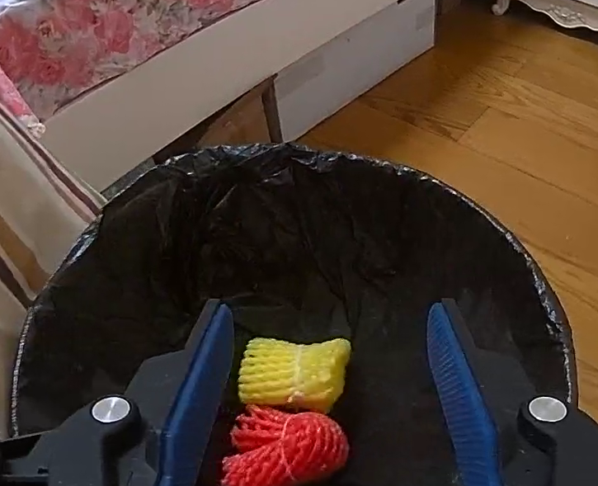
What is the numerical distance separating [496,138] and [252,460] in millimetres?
1063

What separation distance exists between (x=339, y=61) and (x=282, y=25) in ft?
0.886

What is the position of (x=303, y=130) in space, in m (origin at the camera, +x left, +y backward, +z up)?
(-0.011, -1.197, 0.268)

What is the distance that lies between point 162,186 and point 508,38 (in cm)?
149.1

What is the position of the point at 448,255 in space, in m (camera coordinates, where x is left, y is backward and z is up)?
(-0.085, -0.282, -0.008)

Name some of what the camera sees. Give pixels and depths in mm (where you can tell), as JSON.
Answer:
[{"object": "yellow net", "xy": [297, 373]}, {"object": "bin", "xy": [297, 216], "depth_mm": 320}, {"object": "red foam fruit net", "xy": [289, 451]}]

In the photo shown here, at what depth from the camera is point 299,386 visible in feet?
0.973

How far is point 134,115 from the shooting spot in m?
0.769

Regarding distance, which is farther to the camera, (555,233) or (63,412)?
(555,233)

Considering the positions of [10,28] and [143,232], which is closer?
[143,232]

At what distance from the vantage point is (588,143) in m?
1.086

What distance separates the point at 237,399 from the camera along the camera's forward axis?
0.317 metres

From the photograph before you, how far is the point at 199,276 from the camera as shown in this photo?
1.075 ft

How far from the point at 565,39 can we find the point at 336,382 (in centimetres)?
158.5

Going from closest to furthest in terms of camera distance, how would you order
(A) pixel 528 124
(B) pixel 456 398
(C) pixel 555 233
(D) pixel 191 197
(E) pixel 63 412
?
(B) pixel 456 398, (E) pixel 63 412, (D) pixel 191 197, (C) pixel 555 233, (A) pixel 528 124

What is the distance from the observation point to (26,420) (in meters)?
0.209

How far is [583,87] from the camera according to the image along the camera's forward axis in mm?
1235

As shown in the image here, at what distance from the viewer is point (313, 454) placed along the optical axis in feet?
0.884
